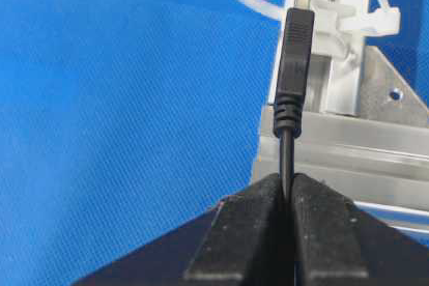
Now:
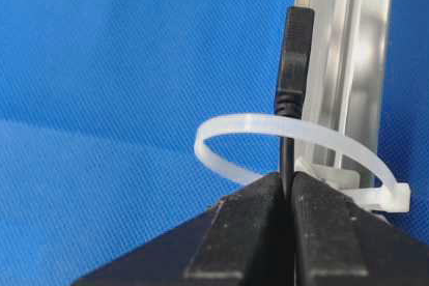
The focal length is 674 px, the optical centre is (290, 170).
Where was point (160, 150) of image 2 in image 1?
[175, 7]
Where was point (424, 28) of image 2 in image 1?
out of view
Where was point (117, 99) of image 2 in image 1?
out of view
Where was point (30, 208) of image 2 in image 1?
[59, 55]
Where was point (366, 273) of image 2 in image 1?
on the gripper
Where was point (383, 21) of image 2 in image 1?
out of view
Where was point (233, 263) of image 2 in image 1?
on the gripper
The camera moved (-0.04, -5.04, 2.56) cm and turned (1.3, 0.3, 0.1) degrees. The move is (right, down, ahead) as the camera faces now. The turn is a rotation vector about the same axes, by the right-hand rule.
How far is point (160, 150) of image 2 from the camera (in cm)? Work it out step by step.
In image 1: (175, 7)
Lens distortion: small
Without the rotation = (175, 7) rotated by (-1.3, -0.3, -0.1) degrees = (172, 23)
Disparity in y = 23 - 150 = -127 px
Pixels from centre = 23 - 170 = -147 px
Depth = (focal length × move down - pixels from centre × move ahead) / disparity = (674 × (-5.04) - (-147) × 2.56) / (-127) = (-3396.96 - (-376.32)) / (-127) = -3020.64 / (-127) = 23.8 cm
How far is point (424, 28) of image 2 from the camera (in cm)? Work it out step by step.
In image 1: out of view, so can't triangulate
Estimated depth ≈ 25.7 cm
